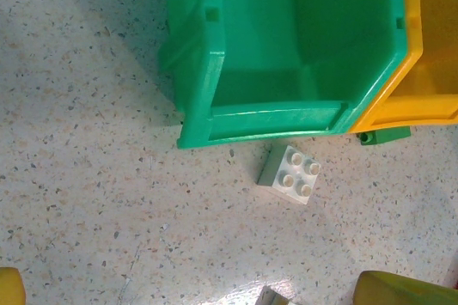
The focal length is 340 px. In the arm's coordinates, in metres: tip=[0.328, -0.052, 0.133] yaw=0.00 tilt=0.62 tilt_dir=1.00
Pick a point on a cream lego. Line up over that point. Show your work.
Cream lego: at (290, 173)
Going straight down, the gripper lands at: (118, 227)
Gap right in the picture ~ 0.114 m
Gap up in the picture ~ 0.033 m
Picture right, in the arm's axes = (cos(yaw), sin(yaw)) = (cos(0.00), sin(0.00)) = (1.000, 0.000)
Picture up, in the arm's axes = (-sin(yaw), cos(yaw)) = (0.000, 1.000)
Move = gap right * picture right + gap up * picture up = 0.114 * (1.000, 0.000) + 0.033 * (0.000, 1.000) = (0.114, 0.033) m
Goal = tip + move = (0.328, -0.052) + (0.114, 0.033) = (0.442, -0.019) m
Length of the move = sqrt(0.114**2 + 0.033**2) = 0.119 m
Already lined up (within 0.02 m)? 0.119 >= 0.02, so no
